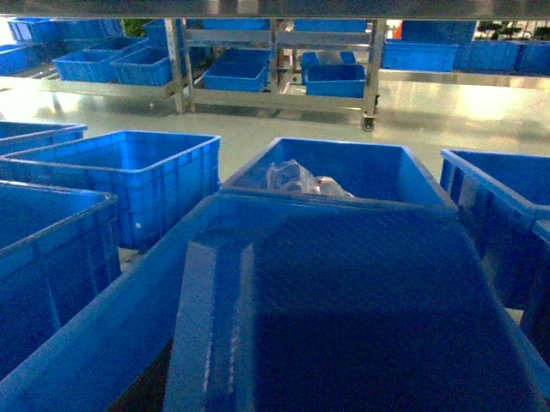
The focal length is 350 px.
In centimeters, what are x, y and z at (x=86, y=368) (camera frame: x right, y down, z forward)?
(-13.9, 11.0, 24.5)

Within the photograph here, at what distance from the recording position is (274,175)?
2.486 ft

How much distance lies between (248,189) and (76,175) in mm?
334

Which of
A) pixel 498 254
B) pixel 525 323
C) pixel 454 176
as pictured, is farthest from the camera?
pixel 454 176

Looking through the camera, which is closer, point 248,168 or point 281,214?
point 281,214

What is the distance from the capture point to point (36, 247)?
14.39 inches

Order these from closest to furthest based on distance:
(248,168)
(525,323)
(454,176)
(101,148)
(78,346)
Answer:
(78,346), (525,323), (248,168), (454,176), (101,148)

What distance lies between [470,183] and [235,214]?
0.487 metres

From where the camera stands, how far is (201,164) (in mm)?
872

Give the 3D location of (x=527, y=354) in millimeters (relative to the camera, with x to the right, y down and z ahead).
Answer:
(165, 95, 233)

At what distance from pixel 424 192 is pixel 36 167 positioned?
70.0cm

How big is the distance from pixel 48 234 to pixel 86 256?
2.92 inches

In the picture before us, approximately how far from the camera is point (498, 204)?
0.566 metres

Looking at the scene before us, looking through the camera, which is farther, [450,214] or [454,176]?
[454,176]

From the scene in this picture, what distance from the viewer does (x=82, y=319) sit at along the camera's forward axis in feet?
0.810

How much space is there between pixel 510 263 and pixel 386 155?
0.444m

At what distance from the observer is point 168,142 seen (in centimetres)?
99.5

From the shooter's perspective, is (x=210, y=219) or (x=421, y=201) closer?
(x=210, y=219)

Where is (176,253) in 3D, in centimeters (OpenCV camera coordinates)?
(-11.6, 4.3, 38.2)

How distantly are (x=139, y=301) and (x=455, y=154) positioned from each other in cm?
75.8

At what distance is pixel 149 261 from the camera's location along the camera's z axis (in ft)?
1.082

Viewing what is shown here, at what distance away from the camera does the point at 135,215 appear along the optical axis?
643 millimetres

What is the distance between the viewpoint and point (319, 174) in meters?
0.946
